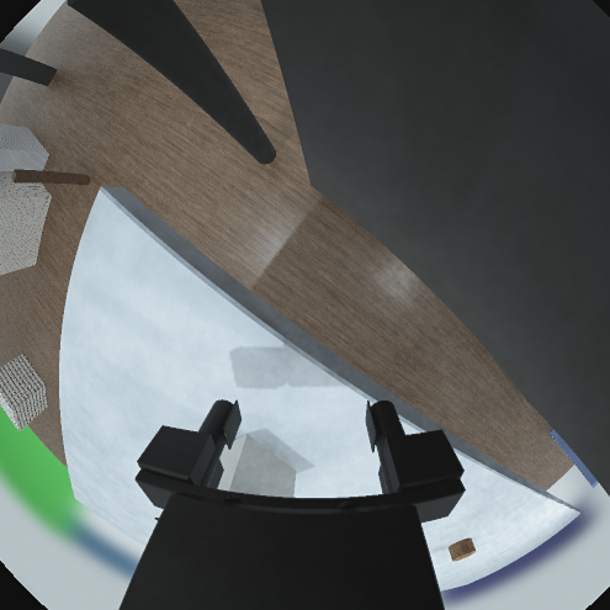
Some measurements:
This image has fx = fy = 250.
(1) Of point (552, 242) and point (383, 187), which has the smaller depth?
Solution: point (552, 242)
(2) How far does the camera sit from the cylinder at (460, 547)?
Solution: 22.3 cm
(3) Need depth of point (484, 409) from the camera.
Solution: 124.9 cm
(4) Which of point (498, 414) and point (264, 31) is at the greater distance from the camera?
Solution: point (498, 414)
